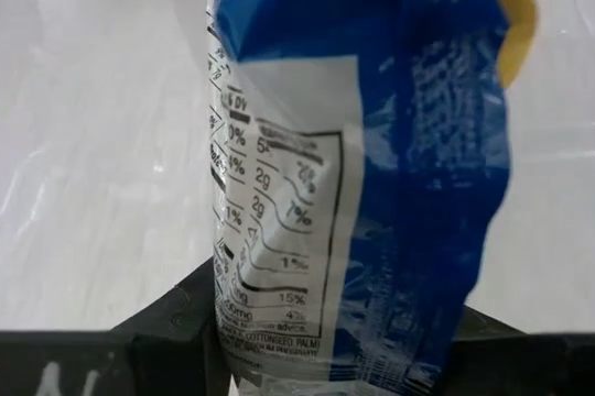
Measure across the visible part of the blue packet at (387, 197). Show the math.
Actual span: about 4.3 cm
Edges: (214, 197), (502, 197)
Span in pixels = 502 - 214 = 288 px
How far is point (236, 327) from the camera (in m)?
0.066
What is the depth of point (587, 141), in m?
0.185
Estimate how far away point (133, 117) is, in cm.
22.6
